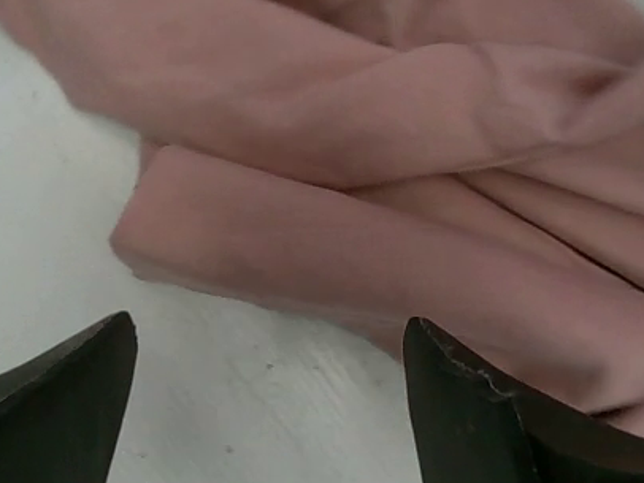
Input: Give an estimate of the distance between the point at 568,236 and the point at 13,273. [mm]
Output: 213 millimeters
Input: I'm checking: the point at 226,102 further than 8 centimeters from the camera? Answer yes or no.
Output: yes
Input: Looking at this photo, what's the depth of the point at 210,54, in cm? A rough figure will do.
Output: 20 centimeters
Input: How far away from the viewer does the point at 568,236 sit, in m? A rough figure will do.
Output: 0.19 meters
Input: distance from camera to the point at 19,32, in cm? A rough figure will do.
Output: 23 centimeters
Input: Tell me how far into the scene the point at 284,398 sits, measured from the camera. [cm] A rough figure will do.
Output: 24 centimeters
